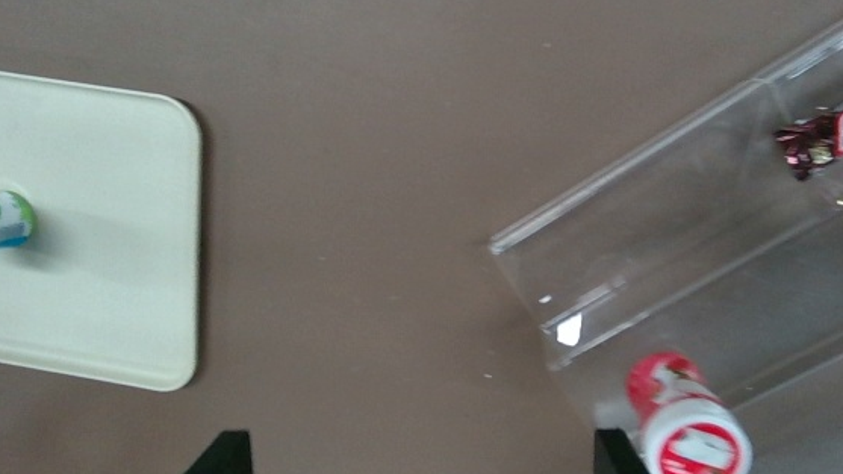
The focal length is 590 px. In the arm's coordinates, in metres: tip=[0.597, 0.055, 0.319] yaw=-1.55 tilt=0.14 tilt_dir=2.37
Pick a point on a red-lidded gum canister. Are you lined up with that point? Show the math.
Red-lidded gum canister: pixel (687, 426)
Where the gripper would land: (491, 209)
Offset right in the picture ≈ 0.115 m
Offset up in the picture ≈ -0.089 m
Picture right, in the arm's axes = (cos(yaw), sin(yaw)) = (cos(-1.55), sin(-1.55)) = (0.021, -1.000)
Picture up, in the arm's axes = (-sin(yaw), cos(yaw)) = (1.000, 0.021)
Move = offset right * picture right + offset up * picture up = 0.115 * (0.021, -1.000) + (-0.089) * (1.000, 0.021) = (-0.087, -0.117) m
New position = tip + move = (0.597, 0.055) + (-0.087, -0.117) = (0.510, -0.062) m
Distance to move = sqrt((-0.087)^2 + (-0.117)^2) = 0.146 m
Lined up (within 0.02 m)? 0.146 >= 0.02, so no
